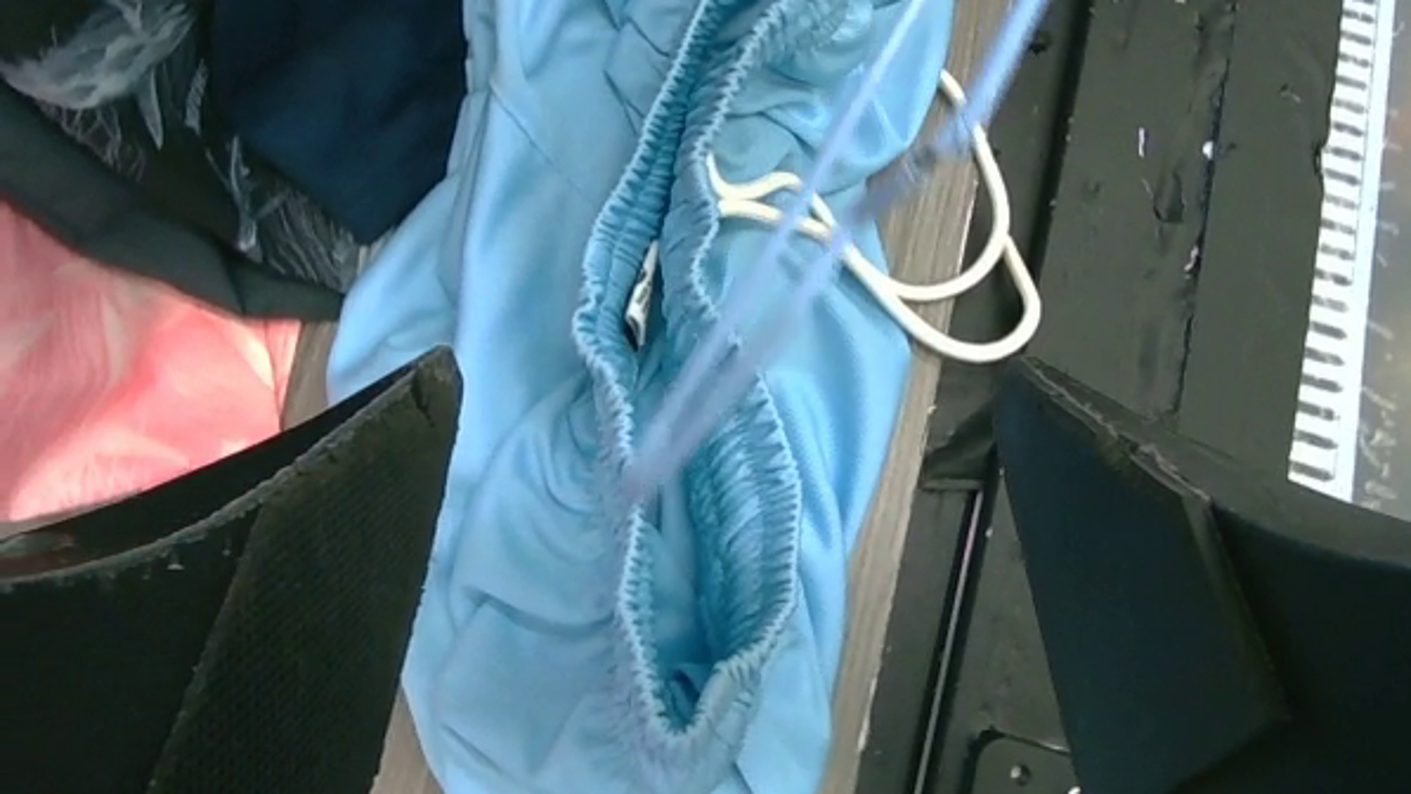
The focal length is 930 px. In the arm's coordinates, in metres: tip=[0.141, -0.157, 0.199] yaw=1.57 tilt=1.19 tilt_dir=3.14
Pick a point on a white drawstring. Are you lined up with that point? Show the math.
White drawstring: at (738, 199)
Where the gripper would land if lowered straight down: (735, 461)
Error right in the picture ≈ 0.001 m
Error up in the picture ≈ 0.085 m
Picture right, in the arm's axes = (cos(yaw), sin(yaw)) = (cos(1.57), sin(1.57)) = (0.001, 1.000)
Picture up, in the arm's axes = (-sin(yaw), cos(yaw)) = (-1.000, 0.001)
Move = error right × picture right + error up × picture up = 0.001 × (0.001, 1.000) + 0.085 × (-1.000, 0.001) = (-0.085, 0.001) m
Target = tip + move = (0.141, -0.157) + (-0.085, 0.001) = (0.056, -0.156) m
Length of the move = √((-0.085)² + 0.001²) = 0.085 m
Lined up (within 0.02 m)? 0.085 ≥ 0.02, so no
